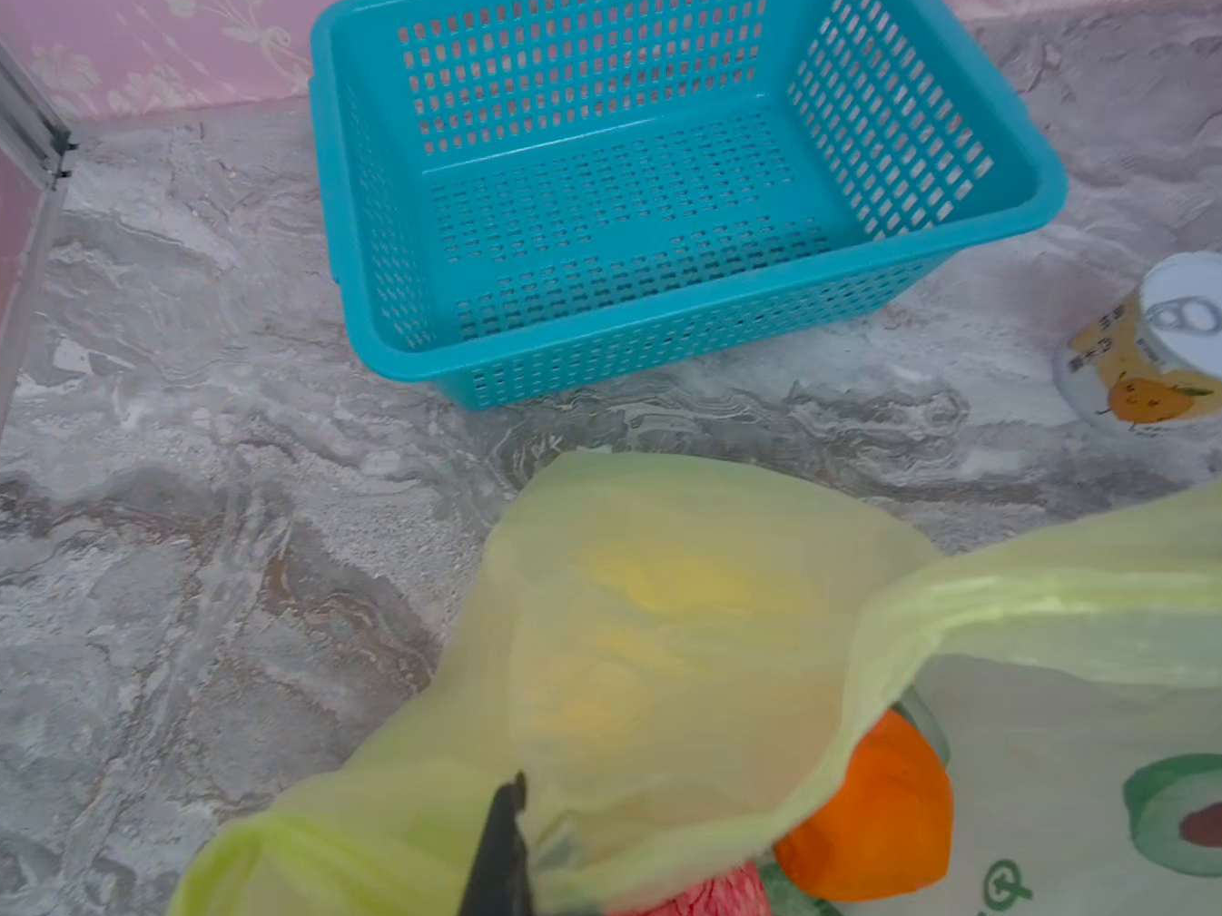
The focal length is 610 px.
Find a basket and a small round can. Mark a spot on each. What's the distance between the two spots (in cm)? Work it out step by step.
Basket: at (656, 148), depth ≈ 45.2 cm
Small round can: at (1207, 333), depth ≈ 30.7 cm
Offset across the image ≈ 29.3 cm
Depth offset = 45.2 - 30.7 = 14.5 cm
Total distance = √(offset across the image² + depth offset²) = √(29.3² + 14.5²) = 32.7 cm
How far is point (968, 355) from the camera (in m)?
0.378
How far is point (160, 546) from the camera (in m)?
0.359
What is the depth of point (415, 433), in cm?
37.9
